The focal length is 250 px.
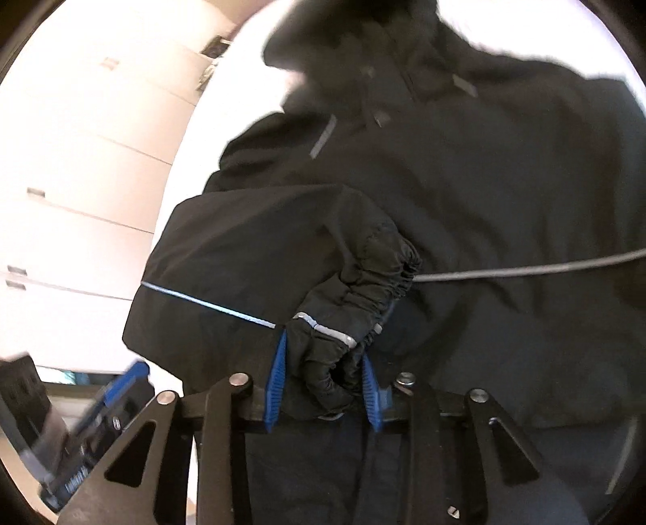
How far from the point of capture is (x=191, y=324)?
140mm

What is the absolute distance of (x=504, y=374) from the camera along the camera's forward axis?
0.095 meters

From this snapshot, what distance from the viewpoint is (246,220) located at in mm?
138

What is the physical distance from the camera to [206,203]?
0.543 ft

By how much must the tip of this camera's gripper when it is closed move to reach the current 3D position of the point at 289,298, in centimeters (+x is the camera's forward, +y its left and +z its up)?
(0.3, 1.8, 2.1)

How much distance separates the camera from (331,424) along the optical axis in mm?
125

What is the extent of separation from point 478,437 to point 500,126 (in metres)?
0.162

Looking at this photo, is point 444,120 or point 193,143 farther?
point 193,143

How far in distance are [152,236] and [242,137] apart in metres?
1.129

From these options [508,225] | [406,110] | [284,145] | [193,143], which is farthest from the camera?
[193,143]

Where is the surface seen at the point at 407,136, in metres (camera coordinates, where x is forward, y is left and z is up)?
(0.135, -0.055, 0.085)

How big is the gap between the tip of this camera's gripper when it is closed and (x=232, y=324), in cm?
5.4

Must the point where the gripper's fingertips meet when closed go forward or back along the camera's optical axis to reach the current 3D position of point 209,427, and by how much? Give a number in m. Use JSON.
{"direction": "back", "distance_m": 0.076}

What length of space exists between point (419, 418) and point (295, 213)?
4.59 inches

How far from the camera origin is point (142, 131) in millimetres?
928

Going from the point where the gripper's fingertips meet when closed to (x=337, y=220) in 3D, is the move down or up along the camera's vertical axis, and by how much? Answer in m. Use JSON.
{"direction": "up", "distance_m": 0.062}

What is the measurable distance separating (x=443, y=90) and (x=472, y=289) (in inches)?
5.70

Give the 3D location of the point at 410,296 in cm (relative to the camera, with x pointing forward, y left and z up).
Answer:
(12.7, -4.8, -1.4)

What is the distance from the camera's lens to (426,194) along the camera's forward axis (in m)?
0.128

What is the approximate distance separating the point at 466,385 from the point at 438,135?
14.6cm

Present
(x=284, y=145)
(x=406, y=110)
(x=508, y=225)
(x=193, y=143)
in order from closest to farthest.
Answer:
(x=508, y=225)
(x=406, y=110)
(x=284, y=145)
(x=193, y=143)

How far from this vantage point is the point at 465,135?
116mm

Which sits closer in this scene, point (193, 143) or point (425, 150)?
point (425, 150)

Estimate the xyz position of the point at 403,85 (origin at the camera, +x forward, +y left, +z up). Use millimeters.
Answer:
(150, -66, 149)

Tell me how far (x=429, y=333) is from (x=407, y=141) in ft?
0.378

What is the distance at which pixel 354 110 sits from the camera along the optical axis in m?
0.177
